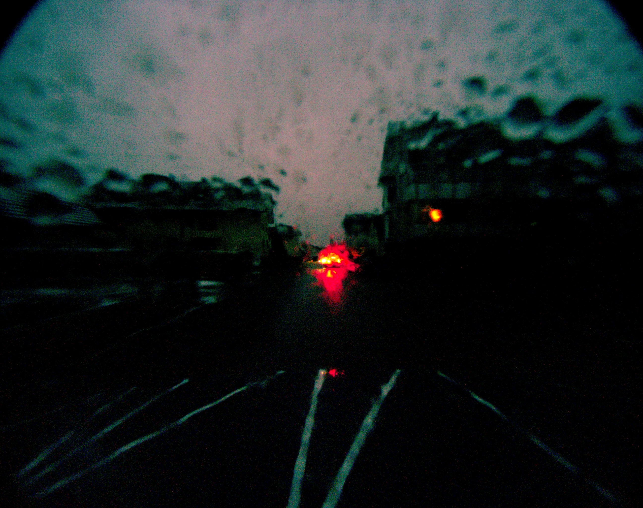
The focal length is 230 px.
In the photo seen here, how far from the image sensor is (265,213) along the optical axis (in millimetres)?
28021

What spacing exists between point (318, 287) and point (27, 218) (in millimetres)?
19065

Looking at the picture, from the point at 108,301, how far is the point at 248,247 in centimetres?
1977

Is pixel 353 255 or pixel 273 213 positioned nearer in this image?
pixel 273 213

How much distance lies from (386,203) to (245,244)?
15.4 m

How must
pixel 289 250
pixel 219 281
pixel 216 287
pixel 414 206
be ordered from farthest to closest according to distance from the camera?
pixel 289 250 → pixel 414 206 → pixel 219 281 → pixel 216 287

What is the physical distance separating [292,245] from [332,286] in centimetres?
4238

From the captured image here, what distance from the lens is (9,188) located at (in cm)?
1502

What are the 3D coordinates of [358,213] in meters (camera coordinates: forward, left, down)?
(47.73, -7.64, -9.02)

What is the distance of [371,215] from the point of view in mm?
47438

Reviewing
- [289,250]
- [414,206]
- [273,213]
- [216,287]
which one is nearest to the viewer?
[216,287]

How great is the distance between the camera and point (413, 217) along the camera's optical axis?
18.4m

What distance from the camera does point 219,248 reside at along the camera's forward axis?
77.8 ft

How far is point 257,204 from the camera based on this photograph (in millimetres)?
24832

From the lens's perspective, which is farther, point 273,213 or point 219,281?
point 273,213

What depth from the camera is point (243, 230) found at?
79.7ft

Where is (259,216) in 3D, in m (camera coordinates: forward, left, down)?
(24.44, 6.86, -4.33)

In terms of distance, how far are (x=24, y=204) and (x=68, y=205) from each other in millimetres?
4100

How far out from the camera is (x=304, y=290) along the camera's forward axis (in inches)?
425

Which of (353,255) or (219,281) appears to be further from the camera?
(353,255)

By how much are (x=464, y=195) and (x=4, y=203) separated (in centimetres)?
2971

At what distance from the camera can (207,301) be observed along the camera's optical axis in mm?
7513

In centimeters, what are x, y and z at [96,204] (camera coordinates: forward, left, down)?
(2199, 2205, -503)
